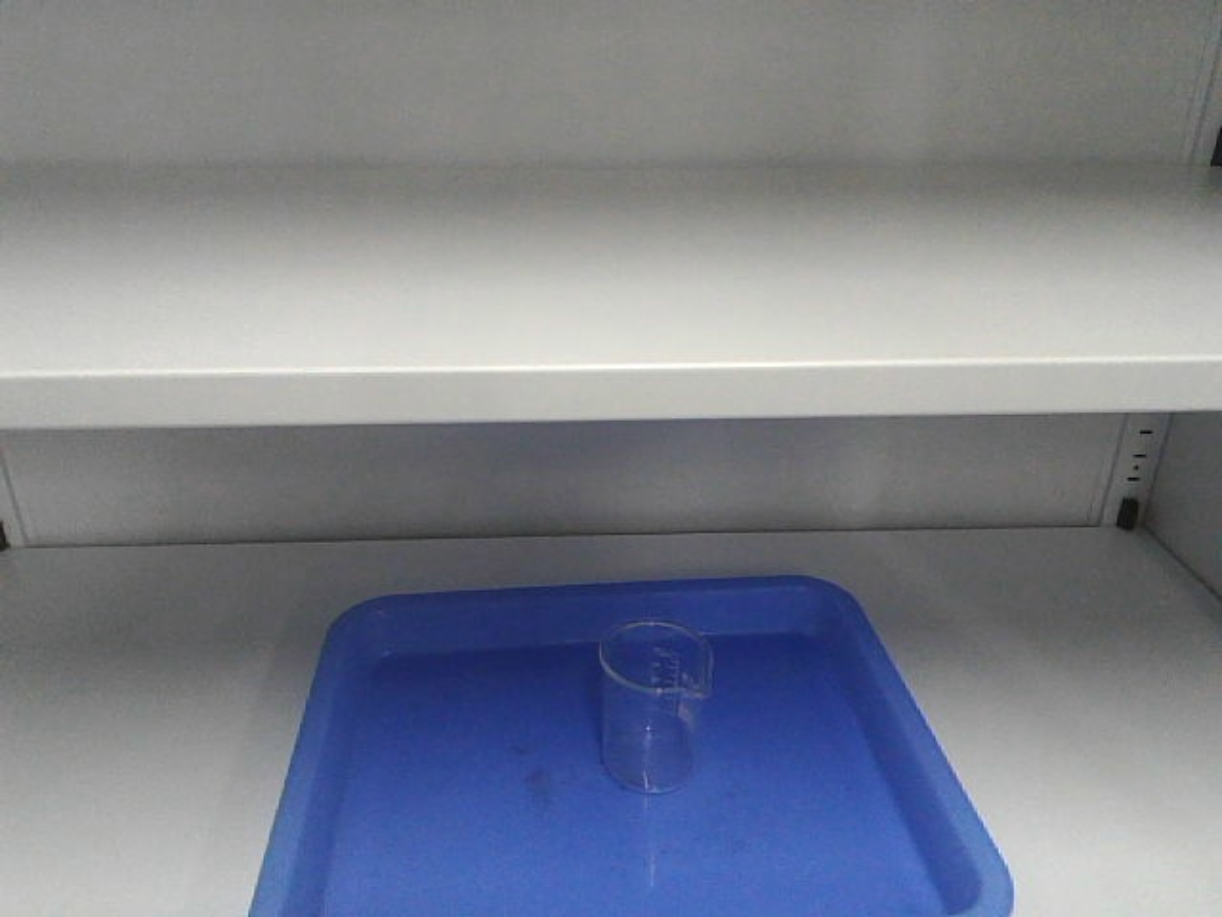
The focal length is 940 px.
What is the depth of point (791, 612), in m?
0.613
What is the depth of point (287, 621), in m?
0.633
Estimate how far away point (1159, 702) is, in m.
0.562
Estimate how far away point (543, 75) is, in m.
0.600
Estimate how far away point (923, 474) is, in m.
0.736
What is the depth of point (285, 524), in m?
0.728
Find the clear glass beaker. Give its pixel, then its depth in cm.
(650, 728), 52.6 cm
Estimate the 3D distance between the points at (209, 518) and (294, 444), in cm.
9.8
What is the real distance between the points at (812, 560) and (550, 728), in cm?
25.5
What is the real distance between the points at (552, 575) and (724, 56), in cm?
37.0
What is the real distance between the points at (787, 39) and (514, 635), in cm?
41.9
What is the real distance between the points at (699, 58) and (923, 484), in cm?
36.2
